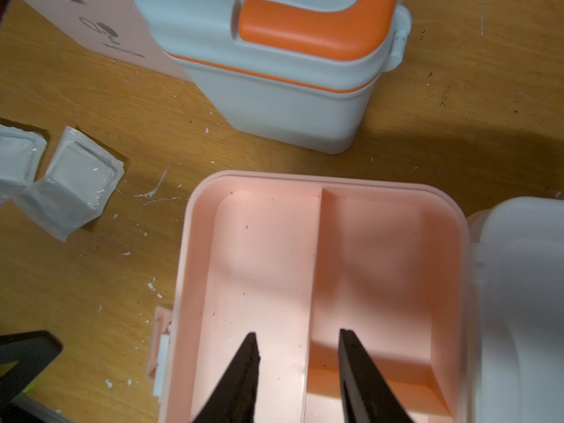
Is the point at [311, 202] further away from the camera than the point at [244, 160]? No
Let me check the distance from the point at [244, 160] to the point at [414, 96]. Reply in plain English. Approximately 20.6 centimeters.
Farther one, the point at [13, 212] or the point at [501, 229]? Reply in plain English. The point at [13, 212] lies farther out.
What's the depth of the point at [303, 401] in this frame? Reply in plain English. Its depth is about 13.4 centimeters.
